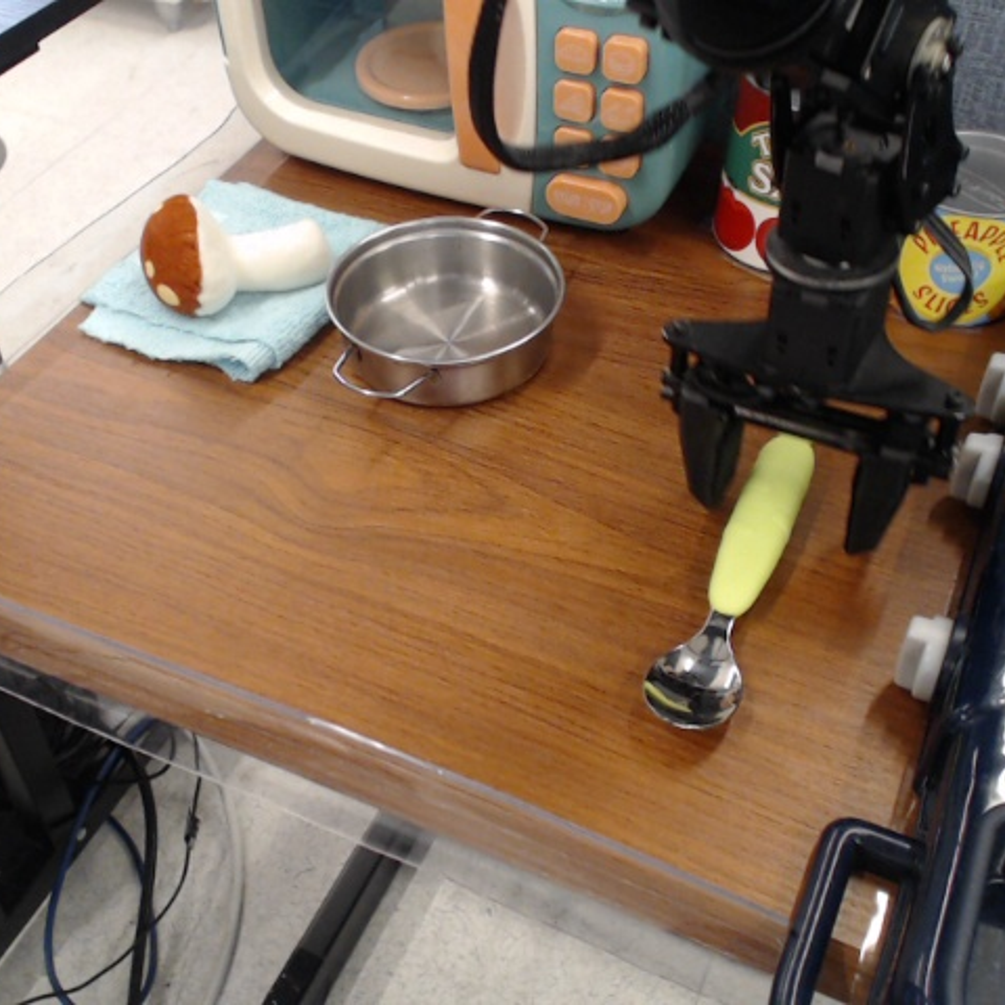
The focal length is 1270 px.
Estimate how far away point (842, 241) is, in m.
0.37
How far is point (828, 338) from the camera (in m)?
0.39
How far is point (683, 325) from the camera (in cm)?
43.5
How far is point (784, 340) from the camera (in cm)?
40.2
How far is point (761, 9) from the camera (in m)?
0.26
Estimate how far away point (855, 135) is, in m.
0.37
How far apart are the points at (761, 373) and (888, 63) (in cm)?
12.1
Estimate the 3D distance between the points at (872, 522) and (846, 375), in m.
0.06
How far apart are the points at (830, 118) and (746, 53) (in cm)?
10.8
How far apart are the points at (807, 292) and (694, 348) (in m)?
0.06
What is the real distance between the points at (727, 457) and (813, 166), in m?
0.13
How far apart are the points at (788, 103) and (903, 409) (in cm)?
10.3
